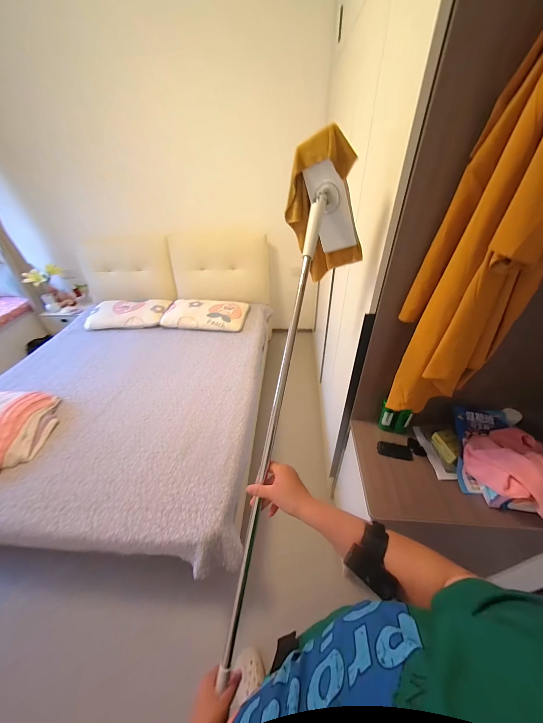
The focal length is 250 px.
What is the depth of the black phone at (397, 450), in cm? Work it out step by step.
Edge pixels: (376, 447), (412, 455)
Actual size across the view ≈ 13.5 cm
Apparent size = √((412 - 376)² + (455 - 447)²) = 37 px
Distance from the camera = focal length × actual size / apparent size = 250 × 13.5 / 37 = 91.2 cm
